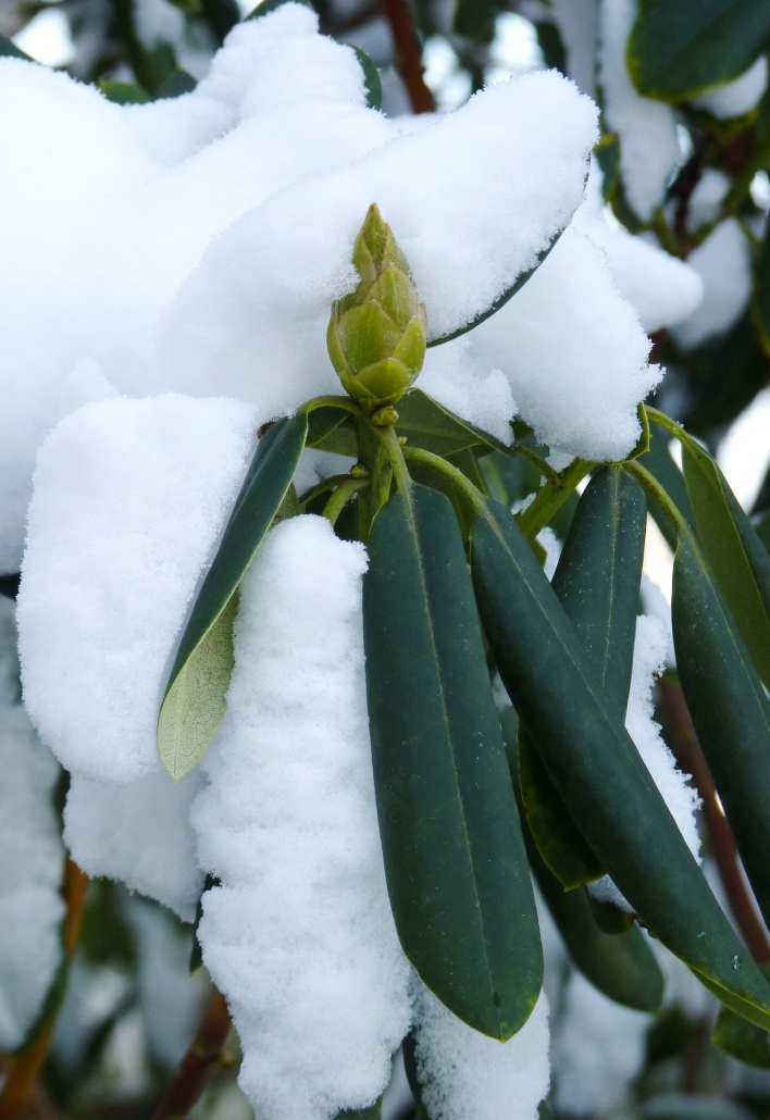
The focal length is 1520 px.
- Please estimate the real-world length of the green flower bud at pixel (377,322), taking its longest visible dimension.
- About 1.5 inches
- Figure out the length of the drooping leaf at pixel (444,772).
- About 3.8 inches
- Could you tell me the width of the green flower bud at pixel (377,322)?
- About 0.7 inches
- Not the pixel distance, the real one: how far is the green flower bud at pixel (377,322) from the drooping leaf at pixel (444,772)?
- About 3.3 inches
